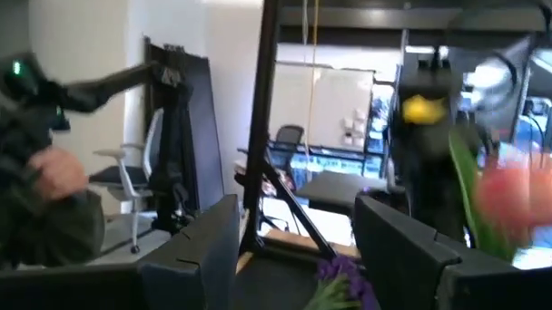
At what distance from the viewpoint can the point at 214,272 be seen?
0.069 m

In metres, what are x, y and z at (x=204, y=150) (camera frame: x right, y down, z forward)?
(-0.821, -0.046, 3.424)

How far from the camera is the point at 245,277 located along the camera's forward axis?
0.610 metres

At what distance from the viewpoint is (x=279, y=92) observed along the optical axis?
11.036 ft

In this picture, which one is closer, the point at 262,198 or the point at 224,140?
the point at 262,198

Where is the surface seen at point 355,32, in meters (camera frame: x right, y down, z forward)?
(0.857, -1.326, 3.178)

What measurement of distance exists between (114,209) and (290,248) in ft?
9.183

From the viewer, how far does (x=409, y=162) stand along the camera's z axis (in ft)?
0.931

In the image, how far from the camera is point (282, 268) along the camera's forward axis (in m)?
0.661

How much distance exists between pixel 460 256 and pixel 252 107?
2.120ft

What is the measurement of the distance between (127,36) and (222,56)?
111.6 cm

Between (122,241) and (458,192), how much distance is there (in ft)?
9.353

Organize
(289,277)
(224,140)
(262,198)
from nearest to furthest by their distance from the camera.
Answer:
1. (289,277)
2. (262,198)
3. (224,140)

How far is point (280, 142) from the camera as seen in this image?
3169 mm

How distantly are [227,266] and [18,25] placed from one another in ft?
13.195

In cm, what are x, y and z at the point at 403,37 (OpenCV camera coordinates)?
(132.8, -122.4, 305.6)

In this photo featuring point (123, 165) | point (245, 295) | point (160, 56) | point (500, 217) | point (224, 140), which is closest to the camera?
point (500, 217)

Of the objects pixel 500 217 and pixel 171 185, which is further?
pixel 171 185

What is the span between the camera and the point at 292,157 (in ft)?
10.042

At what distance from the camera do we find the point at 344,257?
2.021 ft

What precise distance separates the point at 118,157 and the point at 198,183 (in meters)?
0.992

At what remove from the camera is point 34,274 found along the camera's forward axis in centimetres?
3.6

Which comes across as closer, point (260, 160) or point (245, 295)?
point (245, 295)
